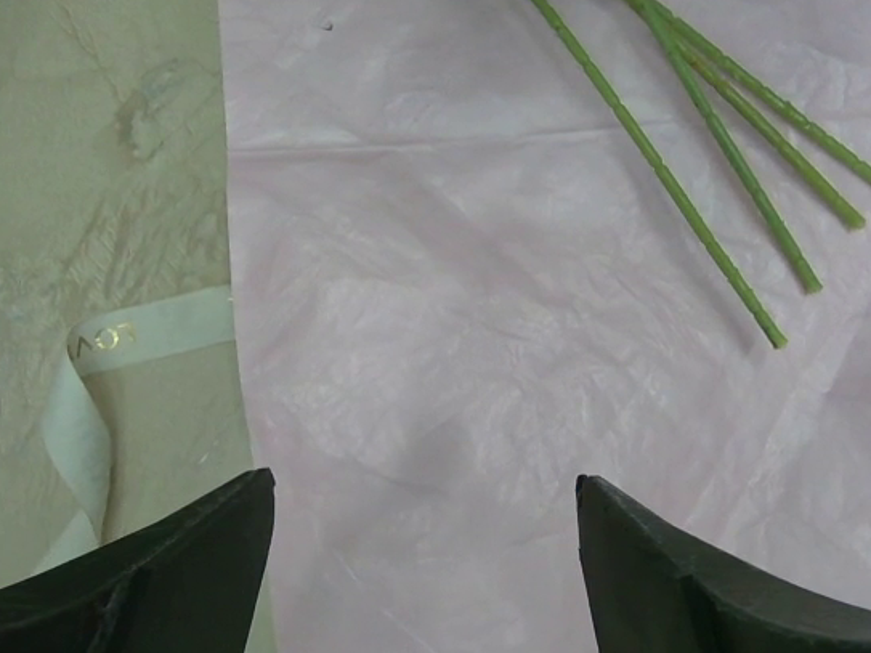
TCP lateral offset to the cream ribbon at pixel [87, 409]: Left by 0.15 meters
